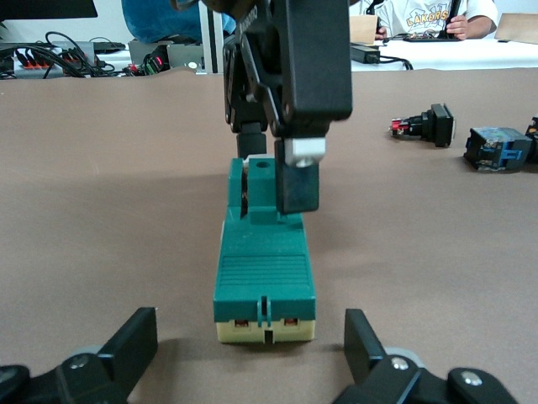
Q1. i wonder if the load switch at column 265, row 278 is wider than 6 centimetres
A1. no

